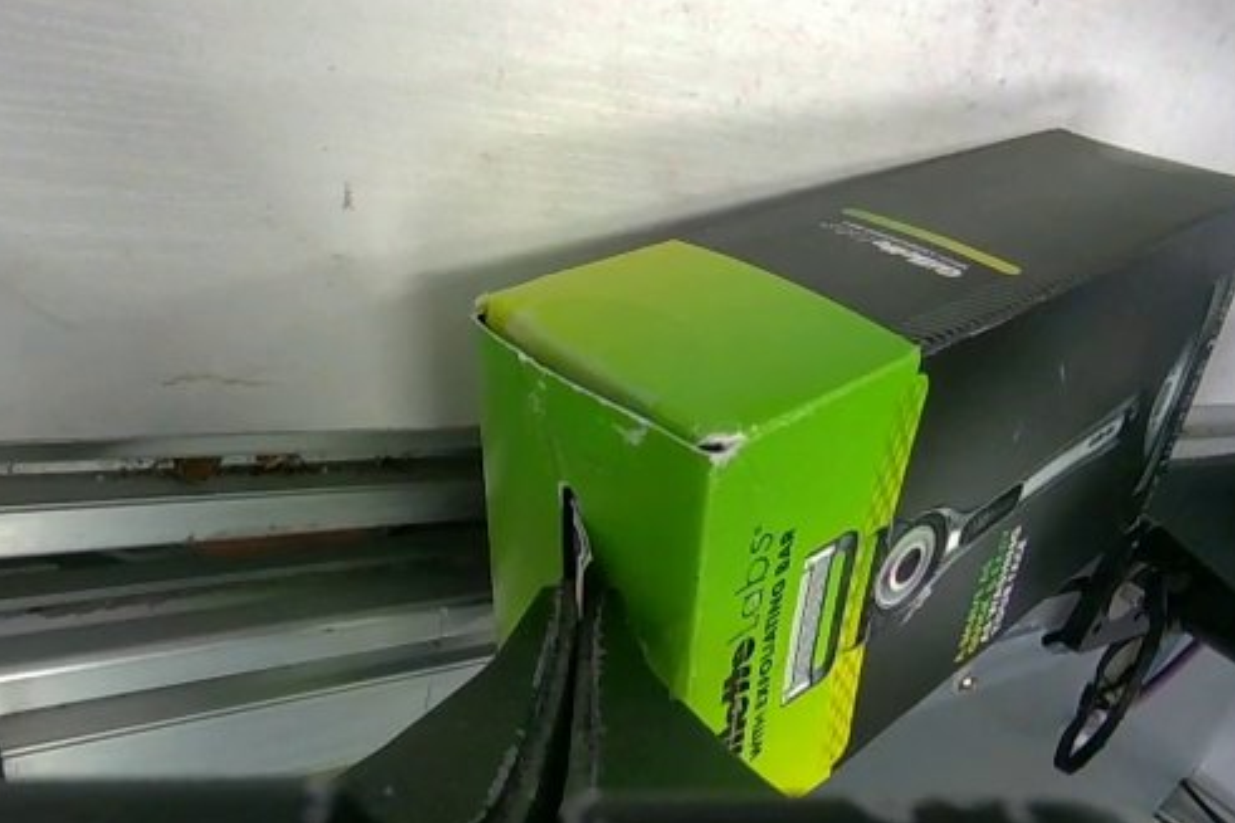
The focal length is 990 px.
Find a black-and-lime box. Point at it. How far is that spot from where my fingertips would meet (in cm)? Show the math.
Where the fingertips would meet: pixel (590, 601), depth ≈ 14.9 cm
Black-and-lime box: pixel (843, 419), depth ≈ 13.6 cm
Forward = object depth − fingertip depth = 13.6 − 14.9 = -1.3 cm
Right of the fingertips ≈ 3.5 cm
Down from the fingertips ≈ -2.6 cm
Straight-line distance = √(forward² + right² + down²) = √((-1.3)² + 3.5² + (-2.6)²) = 4.5 cm
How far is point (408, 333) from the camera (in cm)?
17.4
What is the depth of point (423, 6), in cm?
14.7
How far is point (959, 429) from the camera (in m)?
0.16
